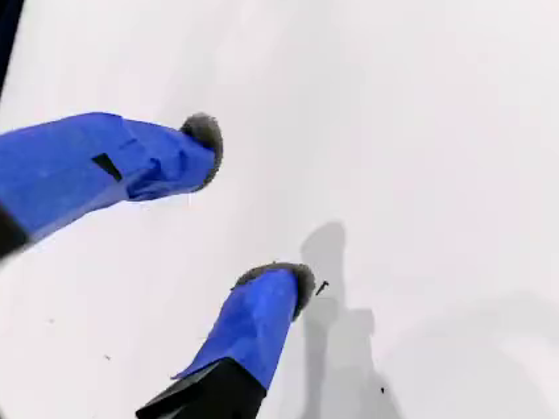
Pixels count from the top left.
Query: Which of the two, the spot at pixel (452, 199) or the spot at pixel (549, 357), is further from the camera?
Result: the spot at pixel (452, 199)
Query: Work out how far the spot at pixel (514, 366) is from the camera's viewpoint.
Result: 0.138 m
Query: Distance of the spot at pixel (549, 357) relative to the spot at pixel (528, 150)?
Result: 0.050 m
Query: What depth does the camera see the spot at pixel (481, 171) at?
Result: 0.154 m
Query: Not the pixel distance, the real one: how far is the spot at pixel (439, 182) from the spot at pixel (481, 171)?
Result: 0.013 m
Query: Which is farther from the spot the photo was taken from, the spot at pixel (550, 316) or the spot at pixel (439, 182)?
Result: the spot at pixel (439, 182)
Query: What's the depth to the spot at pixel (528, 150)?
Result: 0.145 m
